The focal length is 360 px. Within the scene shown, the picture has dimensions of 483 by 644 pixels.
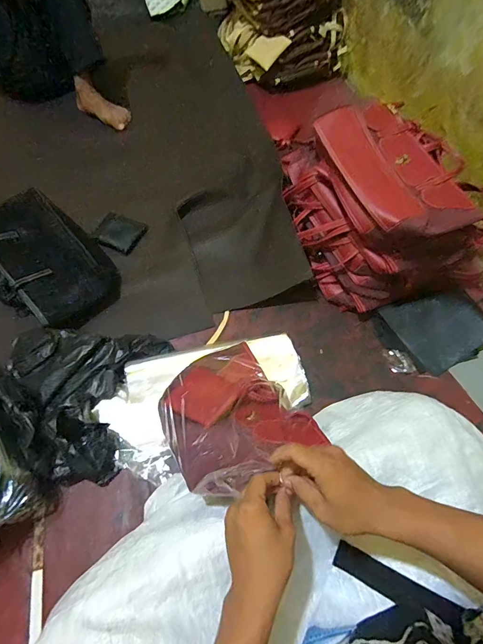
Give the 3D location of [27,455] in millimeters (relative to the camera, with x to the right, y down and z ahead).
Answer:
(-375, 236, 633)

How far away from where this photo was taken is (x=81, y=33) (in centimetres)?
128.2

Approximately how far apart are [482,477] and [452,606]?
0.165 metres

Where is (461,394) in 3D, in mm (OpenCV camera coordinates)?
(457, 152, 747)

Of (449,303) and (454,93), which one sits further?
(454,93)

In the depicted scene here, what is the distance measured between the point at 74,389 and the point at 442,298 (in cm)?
81.1

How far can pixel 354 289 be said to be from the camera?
0.832 meters

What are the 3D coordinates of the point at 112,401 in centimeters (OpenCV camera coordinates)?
(-26.8, 16.7, 75.3)

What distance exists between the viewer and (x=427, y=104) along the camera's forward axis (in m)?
1.012

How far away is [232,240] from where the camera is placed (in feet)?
3.111

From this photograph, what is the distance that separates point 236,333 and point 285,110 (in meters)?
1.102

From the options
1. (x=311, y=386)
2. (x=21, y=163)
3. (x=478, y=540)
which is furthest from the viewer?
(x=21, y=163)

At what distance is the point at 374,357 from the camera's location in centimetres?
80.2

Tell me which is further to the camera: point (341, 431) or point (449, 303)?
point (449, 303)

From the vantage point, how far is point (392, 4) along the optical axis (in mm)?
1087

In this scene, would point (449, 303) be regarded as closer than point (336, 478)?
No

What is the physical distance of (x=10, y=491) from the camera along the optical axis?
0.608 metres

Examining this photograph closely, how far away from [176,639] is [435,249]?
774mm

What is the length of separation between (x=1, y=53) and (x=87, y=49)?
0.281 metres

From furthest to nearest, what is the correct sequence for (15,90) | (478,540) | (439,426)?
(15,90) → (439,426) → (478,540)

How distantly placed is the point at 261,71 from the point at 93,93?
622 mm

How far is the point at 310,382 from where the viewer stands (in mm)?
783

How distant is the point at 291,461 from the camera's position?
38.6 cm
